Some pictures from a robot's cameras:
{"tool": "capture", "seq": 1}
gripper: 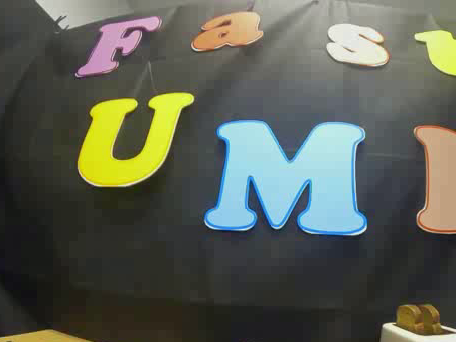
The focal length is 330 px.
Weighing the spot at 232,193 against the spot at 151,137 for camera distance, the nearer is the spot at 232,193.
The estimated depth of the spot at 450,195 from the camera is 59.0 cm.
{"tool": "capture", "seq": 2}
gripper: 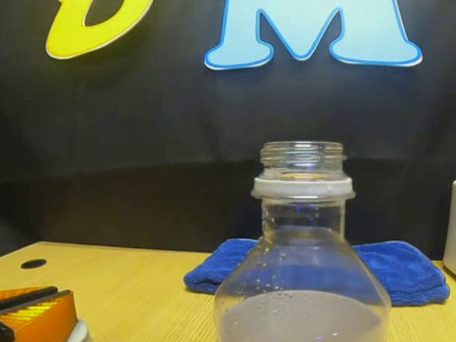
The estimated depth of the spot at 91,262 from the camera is 51.5 cm.
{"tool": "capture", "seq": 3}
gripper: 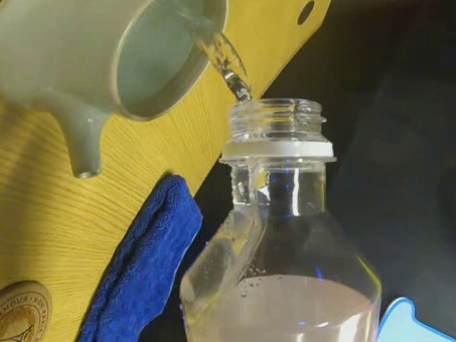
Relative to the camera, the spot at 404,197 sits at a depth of 42.1 cm.
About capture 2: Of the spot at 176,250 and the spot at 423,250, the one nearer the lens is the spot at 423,250.
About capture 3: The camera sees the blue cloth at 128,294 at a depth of 33.6 cm.
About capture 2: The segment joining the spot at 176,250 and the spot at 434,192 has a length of 45.1 cm.
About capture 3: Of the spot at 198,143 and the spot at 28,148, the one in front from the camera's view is the spot at 28,148.
